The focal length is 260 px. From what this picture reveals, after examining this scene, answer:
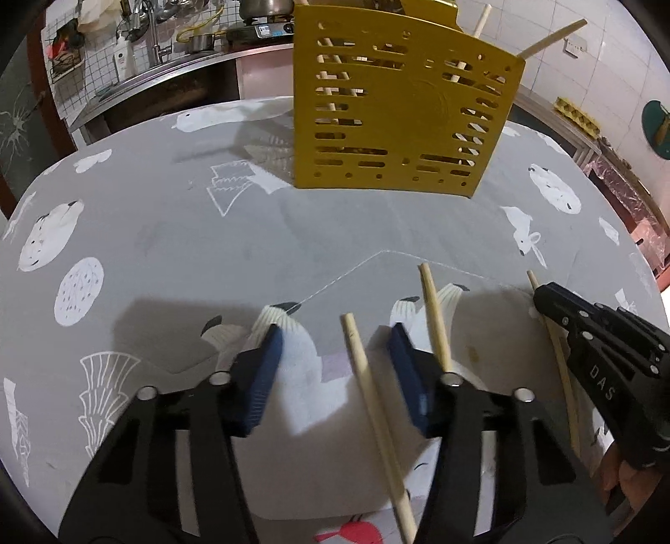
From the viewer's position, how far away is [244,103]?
25.6cm

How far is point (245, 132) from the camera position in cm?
22.1

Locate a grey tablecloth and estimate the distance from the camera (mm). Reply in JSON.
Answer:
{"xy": [175, 234], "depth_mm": 150}

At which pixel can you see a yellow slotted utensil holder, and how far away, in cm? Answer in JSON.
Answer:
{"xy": [398, 121], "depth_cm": 14.3}

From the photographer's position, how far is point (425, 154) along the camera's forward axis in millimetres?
164

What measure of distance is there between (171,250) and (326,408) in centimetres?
13.2

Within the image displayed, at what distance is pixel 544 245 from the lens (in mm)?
171

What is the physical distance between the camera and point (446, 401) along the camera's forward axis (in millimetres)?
69

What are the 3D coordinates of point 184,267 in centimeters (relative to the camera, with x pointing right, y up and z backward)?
(-9.0, 0.0, -13.7)

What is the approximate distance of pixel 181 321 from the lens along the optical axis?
0.392ft

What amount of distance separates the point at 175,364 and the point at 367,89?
0.183 meters

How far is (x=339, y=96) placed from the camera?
0.128 metres

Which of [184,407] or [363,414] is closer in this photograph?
[184,407]

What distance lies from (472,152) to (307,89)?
0.419 feet

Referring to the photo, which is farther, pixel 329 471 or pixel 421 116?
pixel 421 116

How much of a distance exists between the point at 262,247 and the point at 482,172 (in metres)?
0.178

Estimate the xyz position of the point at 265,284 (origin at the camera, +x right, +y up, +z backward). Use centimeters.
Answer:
(-3.7, -1.0, -13.6)

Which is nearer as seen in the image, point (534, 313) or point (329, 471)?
point (329, 471)

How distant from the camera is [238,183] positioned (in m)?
0.179
